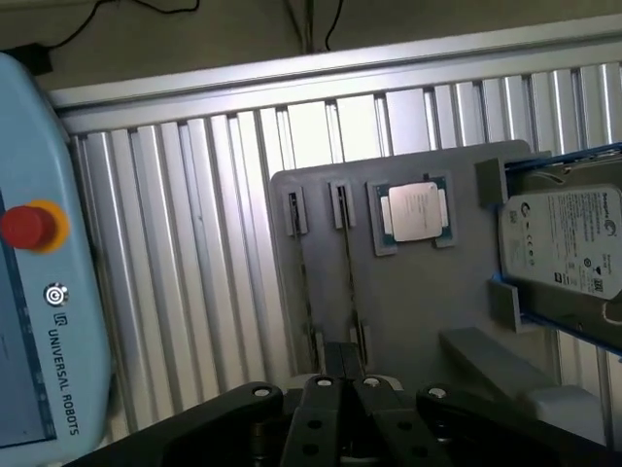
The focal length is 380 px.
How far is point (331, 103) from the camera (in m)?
0.31
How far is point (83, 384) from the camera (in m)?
0.27
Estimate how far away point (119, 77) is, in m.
1.11
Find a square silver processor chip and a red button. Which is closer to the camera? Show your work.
Square silver processor chip: pixel (415, 201), depth ≈ 28.9 cm
Red button: pixel (26, 226), depth ≈ 24.7 cm
Depths: 24.7 < 28.9
Closer to the camera: red button
